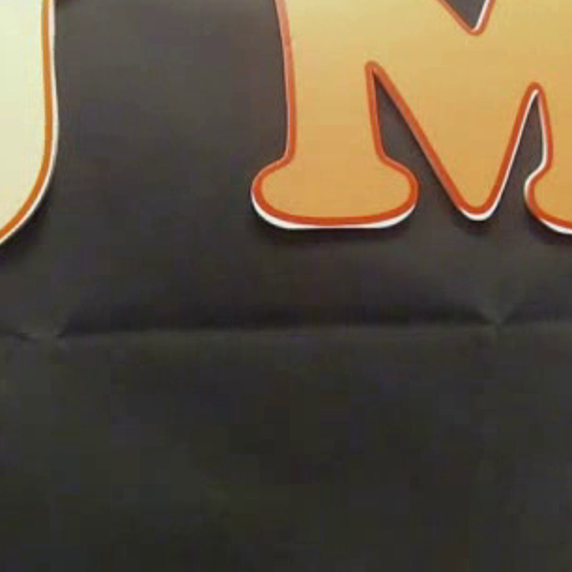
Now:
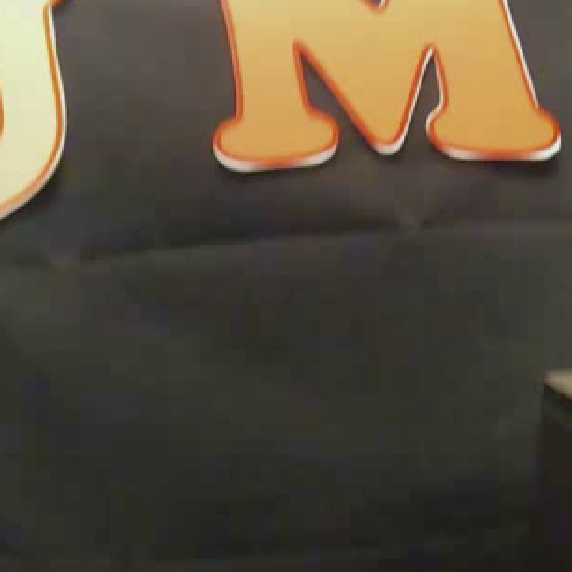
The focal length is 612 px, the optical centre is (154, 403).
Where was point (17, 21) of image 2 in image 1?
[9, 12]
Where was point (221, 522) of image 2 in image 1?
out of view
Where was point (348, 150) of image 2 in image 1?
[427, 212]
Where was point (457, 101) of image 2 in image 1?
[562, 159]
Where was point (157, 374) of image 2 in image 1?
[146, 484]
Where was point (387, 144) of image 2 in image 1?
[477, 208]
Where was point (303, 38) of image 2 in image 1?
[379, 58]
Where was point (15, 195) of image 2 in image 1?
out of view
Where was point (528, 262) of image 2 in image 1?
out of view
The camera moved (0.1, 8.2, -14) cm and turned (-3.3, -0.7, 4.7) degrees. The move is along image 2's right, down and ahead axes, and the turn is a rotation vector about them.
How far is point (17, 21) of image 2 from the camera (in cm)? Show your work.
Match in image 1: (9, 12)
Lens distortion: too large to triangulate
Estimated depth ≈ 52.6 cm
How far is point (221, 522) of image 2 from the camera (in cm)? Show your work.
Match in image 1: out of view, so can't triangulate
Estimated depth ≈ 69.2 cm
